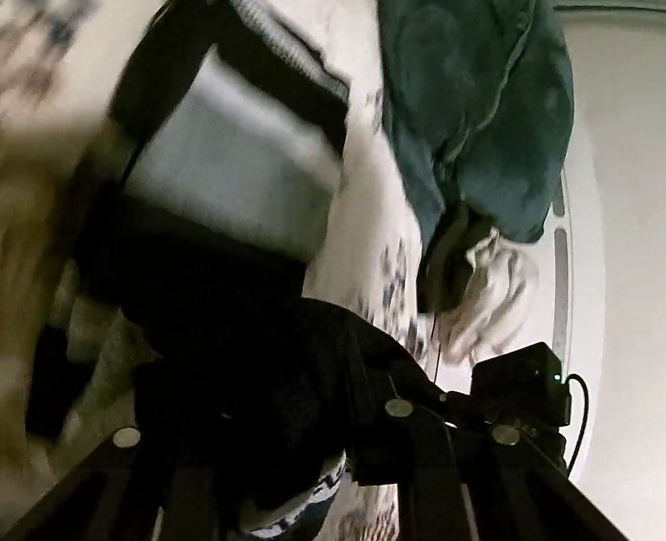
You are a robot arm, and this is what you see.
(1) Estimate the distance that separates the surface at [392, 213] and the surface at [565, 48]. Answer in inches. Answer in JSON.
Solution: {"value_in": 29.8}
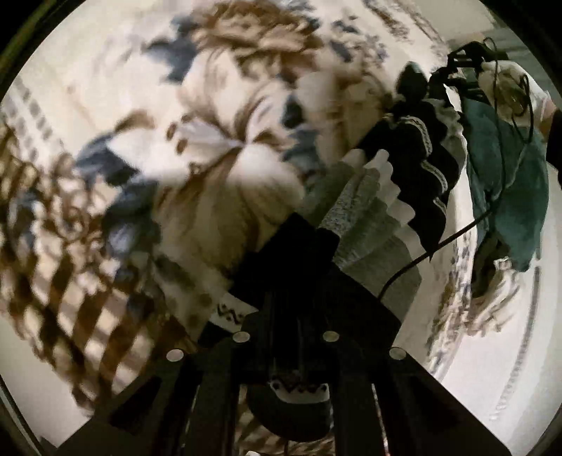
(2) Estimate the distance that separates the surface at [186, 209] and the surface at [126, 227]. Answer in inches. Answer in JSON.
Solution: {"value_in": 1.7}
